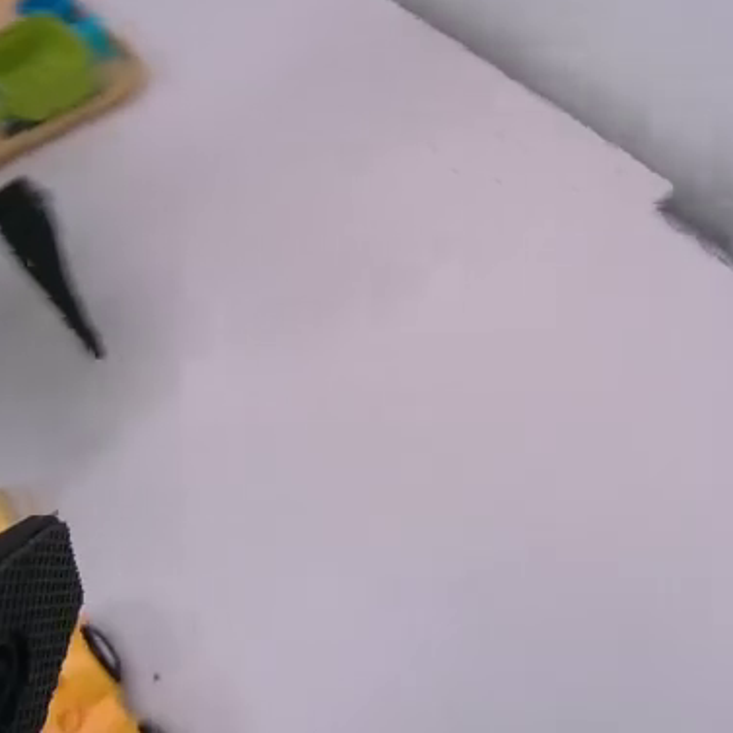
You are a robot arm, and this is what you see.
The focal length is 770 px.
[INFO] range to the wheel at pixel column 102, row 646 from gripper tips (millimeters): 304
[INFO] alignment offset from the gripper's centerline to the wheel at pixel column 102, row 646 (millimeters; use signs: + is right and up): (-146, -217)
